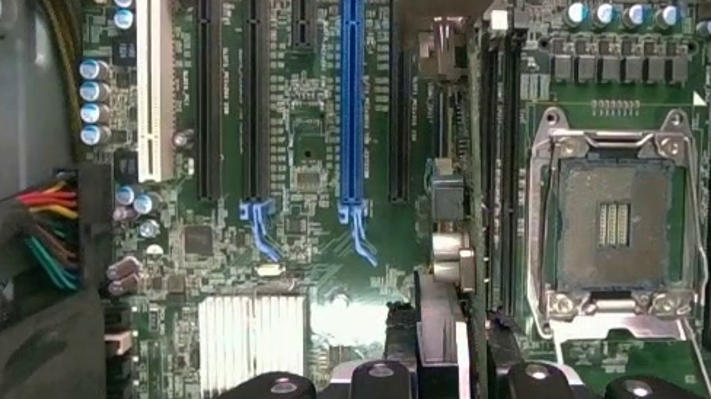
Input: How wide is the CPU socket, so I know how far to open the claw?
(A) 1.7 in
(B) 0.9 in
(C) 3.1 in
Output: C
